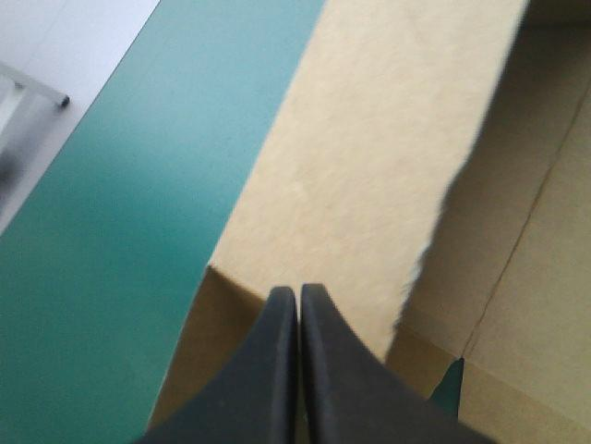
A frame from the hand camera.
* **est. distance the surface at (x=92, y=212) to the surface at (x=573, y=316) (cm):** 46.7
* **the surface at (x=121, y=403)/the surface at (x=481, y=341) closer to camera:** surface at (x=481, y=341)
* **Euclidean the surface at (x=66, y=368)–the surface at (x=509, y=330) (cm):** 41.3
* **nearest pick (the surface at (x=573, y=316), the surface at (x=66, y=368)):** surface at (x=573, y=316)
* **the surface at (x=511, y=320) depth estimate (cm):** 33.5
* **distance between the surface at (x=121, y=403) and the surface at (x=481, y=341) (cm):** 32.3
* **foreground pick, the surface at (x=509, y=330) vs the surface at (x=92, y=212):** surface at (x=509, y=330)
